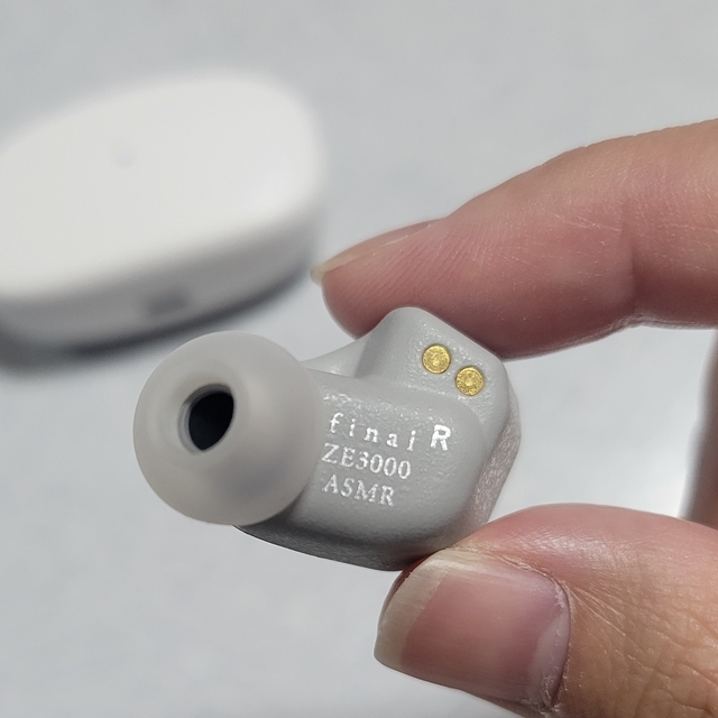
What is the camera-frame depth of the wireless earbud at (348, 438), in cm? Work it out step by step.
Opposite edges: (133, 438), (519, 438)
Physical size parallel to the image plane ≈ 2.8 cm
Size in the image = 519 - 133 = 386 px
Focal length ≈ 1010 px
Distance = focal length · physical size / size in the image = 1010 · 2.8 / 386 = 7.3 cm
